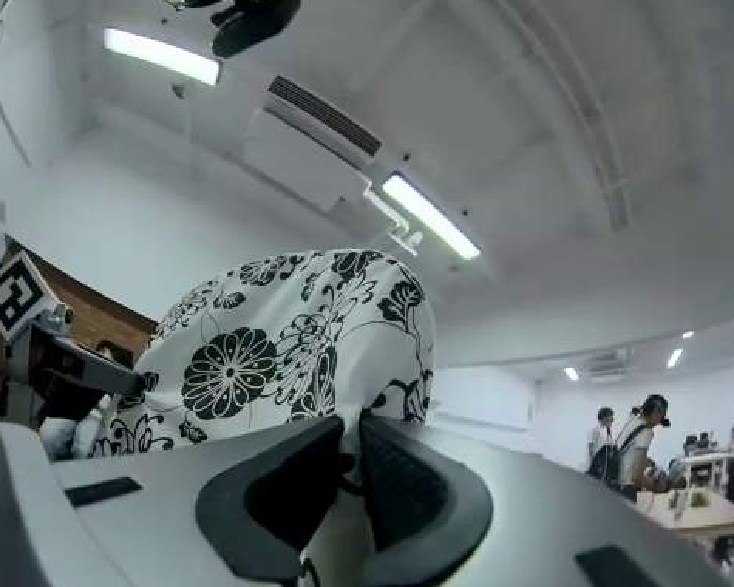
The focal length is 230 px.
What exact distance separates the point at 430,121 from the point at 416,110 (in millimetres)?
155

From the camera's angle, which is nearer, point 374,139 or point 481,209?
point 374,139

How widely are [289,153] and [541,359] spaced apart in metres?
2.539

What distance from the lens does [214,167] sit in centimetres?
192.1

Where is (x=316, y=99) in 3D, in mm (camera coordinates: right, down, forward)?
(-333, -1351, 1340)

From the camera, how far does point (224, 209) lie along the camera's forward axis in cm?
205.4

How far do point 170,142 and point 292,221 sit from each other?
1541 millimetres

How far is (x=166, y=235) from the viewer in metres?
1.737

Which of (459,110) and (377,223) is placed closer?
(459,110)

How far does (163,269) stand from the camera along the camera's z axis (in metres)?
1.720

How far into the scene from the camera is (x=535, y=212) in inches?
87.98

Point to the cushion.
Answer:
(274, 340)

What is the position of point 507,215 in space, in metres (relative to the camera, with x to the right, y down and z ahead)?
(1.583, -0.882, 2.377)

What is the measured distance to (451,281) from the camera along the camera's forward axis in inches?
128.21

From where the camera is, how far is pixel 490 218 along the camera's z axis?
2.467m

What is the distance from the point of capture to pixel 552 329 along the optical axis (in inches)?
70.86

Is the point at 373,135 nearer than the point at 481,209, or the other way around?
the point at 373,135

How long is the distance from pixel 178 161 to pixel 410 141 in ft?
7.467
